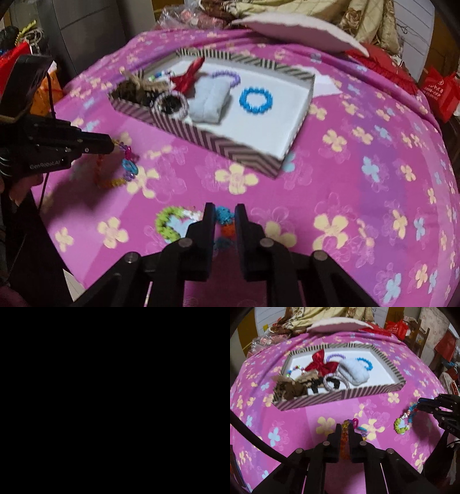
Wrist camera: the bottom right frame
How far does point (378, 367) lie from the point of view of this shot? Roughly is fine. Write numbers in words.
Twenty-seven centimetres

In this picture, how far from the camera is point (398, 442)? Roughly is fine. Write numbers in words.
Fifteen centimetres

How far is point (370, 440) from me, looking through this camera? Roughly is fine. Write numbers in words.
Fifteen centimetres

